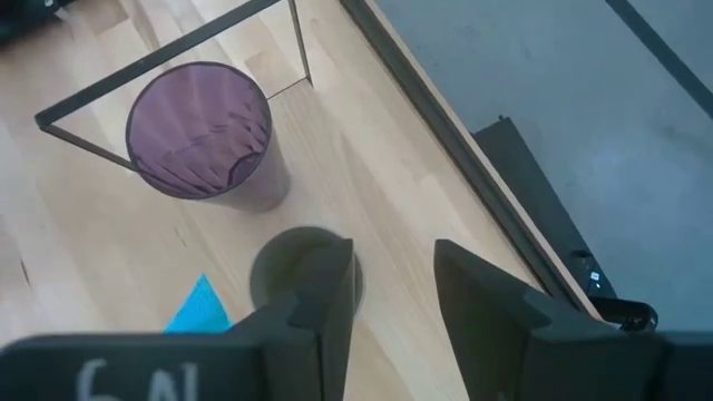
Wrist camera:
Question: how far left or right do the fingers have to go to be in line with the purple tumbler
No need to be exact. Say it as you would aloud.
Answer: Left by thirteen centimetres.

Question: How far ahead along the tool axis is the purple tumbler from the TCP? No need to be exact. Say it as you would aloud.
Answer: Nineteen centimetres.

